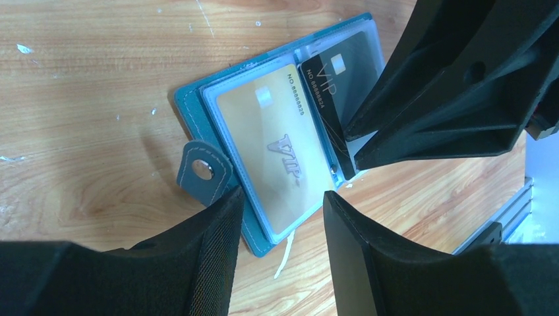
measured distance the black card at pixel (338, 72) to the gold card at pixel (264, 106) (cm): 5.8
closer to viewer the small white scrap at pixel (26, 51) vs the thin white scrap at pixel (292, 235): small white scrap
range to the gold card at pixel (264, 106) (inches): 6.0
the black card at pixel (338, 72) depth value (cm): 17.9
